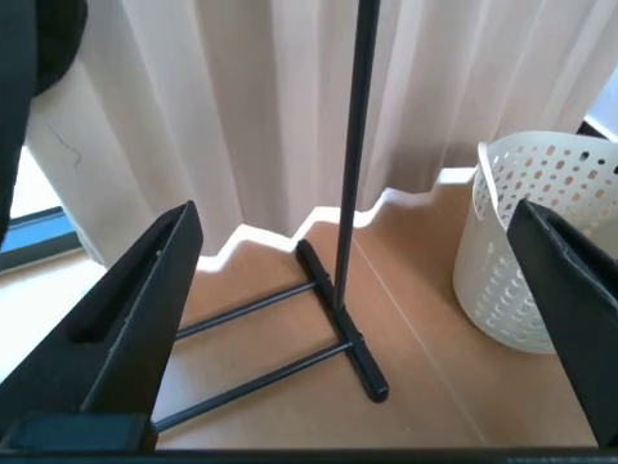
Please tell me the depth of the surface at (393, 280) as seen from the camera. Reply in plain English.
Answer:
I'd estimate 95.1 cm.
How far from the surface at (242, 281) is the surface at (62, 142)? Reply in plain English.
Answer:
That's roughly 45.5 cm.
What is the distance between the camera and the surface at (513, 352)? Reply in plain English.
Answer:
It's roughly 84.0 cm from the lens.
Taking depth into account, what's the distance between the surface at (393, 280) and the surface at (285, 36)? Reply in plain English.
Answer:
Best guess: 55.7 cm.
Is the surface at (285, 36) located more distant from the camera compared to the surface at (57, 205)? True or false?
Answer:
False.
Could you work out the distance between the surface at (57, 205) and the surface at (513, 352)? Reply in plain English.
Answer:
They're about 107.0 cm apart.
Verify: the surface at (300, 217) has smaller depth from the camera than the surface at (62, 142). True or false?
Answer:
False.
